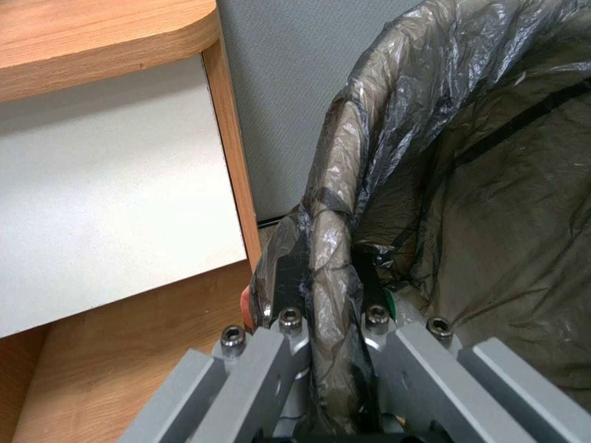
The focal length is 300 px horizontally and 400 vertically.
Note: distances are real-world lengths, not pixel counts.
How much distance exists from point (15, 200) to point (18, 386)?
388mm

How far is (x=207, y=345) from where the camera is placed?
0.465 m

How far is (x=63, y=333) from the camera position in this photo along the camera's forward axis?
19.35 inches

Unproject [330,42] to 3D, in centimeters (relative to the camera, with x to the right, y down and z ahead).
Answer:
(5.7, -22.2, 49.5)

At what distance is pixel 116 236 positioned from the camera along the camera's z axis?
8.81 inches

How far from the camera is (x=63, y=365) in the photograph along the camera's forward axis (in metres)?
0.464

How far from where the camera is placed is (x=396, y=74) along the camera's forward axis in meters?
0.137

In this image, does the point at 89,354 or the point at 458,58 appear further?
the point at 89,354

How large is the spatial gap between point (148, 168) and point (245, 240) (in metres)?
0.096

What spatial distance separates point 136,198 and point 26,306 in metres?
0.133

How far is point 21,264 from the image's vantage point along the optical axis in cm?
21.7

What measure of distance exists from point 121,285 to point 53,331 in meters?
0.357

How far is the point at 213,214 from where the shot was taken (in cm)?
23.9

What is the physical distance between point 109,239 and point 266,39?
0.357 m

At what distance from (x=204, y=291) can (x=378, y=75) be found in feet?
1.488

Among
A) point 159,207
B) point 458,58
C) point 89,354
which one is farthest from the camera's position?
point 89,354

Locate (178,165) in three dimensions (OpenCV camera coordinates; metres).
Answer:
(-0.082, -0.030, 0.212)

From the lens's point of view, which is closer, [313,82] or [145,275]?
[145,275]

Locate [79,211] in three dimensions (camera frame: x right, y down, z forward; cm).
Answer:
(-14.5, -0.5, 20.2)

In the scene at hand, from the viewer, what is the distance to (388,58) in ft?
0.447

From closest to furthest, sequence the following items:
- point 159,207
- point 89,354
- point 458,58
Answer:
1. point 458,58
2. point 159,207
3. point 89,354

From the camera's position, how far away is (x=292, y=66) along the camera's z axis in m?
0.513

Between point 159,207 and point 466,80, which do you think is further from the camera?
point 159,207
